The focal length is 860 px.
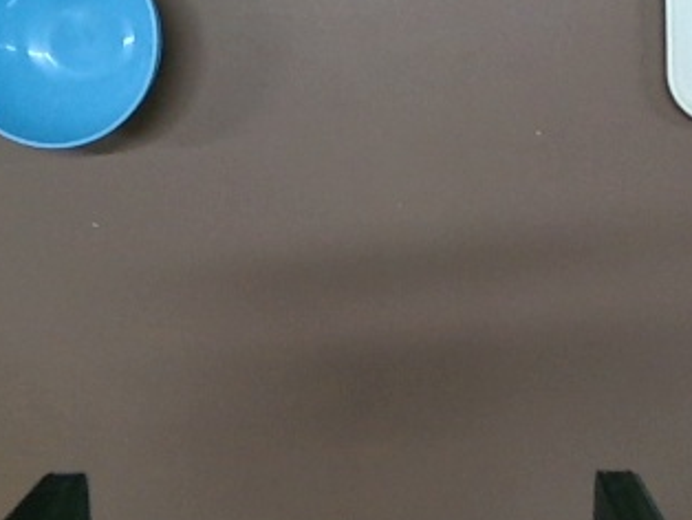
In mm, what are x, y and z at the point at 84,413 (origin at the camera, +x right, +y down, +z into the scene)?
(-179, 104, 615)

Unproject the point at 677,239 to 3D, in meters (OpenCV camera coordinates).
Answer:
(0.215, -0.013, 0.543)

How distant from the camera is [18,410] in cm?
62.0

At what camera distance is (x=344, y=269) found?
0.57 m

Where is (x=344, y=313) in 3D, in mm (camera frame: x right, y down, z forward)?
(0, 35, 579)

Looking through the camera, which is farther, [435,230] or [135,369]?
[135,369]

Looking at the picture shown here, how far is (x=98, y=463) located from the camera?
24.48 inches

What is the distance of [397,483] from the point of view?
1.971 ft

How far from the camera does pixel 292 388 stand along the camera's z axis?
23.38 inches

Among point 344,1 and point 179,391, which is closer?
point 344,1

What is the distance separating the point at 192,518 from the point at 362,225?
9.46 inches

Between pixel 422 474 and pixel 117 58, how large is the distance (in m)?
0.34

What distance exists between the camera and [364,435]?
1.955ft

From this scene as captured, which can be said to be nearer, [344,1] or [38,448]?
[344,1]

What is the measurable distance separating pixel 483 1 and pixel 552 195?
0.13 meters

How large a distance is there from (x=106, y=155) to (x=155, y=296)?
0.10m

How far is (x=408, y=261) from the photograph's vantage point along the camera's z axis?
22.28 inches

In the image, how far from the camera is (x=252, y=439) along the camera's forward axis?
605 mm

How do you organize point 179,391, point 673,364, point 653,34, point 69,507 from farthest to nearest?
point 179,391 > point 673,364 > point 653,34 > point 69,507

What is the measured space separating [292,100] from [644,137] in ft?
0.75

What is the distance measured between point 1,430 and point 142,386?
10.7cm

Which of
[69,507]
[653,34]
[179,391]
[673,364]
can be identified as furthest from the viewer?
[179,391]

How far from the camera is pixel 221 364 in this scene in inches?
23.46
